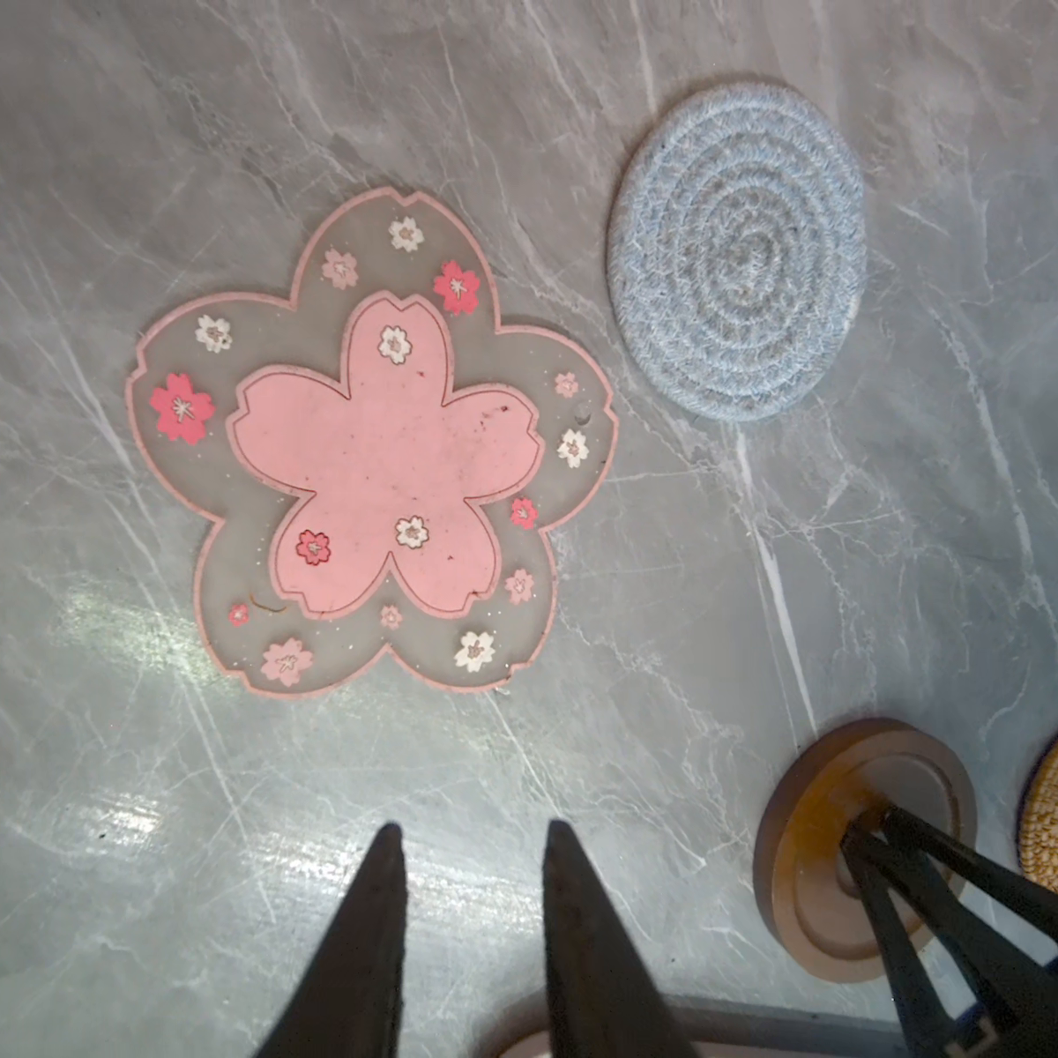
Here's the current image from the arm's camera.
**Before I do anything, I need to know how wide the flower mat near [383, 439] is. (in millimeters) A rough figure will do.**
About 145 mm

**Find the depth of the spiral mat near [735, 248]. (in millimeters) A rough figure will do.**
About 208 mm

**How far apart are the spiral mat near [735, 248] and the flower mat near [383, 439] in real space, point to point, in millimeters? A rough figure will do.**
About 139 mm

